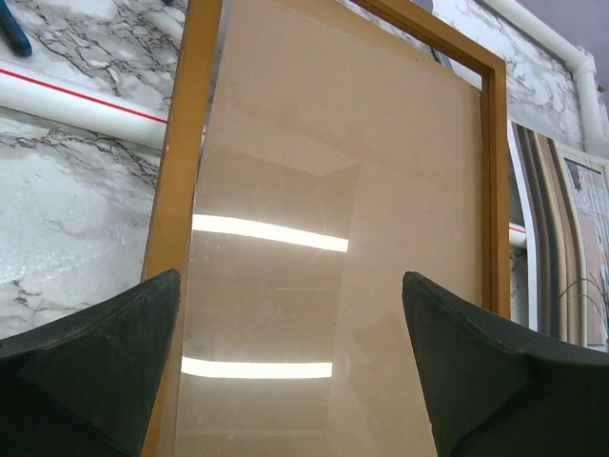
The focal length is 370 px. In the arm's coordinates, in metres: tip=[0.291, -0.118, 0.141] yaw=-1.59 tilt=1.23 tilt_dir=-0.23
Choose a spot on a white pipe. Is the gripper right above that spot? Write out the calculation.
White pipe: at (30, 92)
Where the gripper would land: (211, 305)
Error right in the image ≈ -0.114 m
Error up in the image ≈ 0.110 m
Image right, in the arm's axes = (cos(yaw), sin(yaw)) = (cos(-1.59), sin(-1.59)) = (-0.019, -1.000)
Image up, in the arm's axes = (-sin(yaw), cos(yaw)) = (1.000, -0.019)
Move = error right × image right + error up × image up = -0.114 × (-0.019, -1.000) + 0.110 × (1.000, -0.019) = (0.112, 0.112) m
Goal = tip + move = (0.291, -0.118) + (0.112, 0.112) = (0.403, -0.006) m
Distance to move = √(0.112² + 0.112²) = 0.158 m
Lined up (within 0.02 m)? 0.158 ≥ 0.02, so no
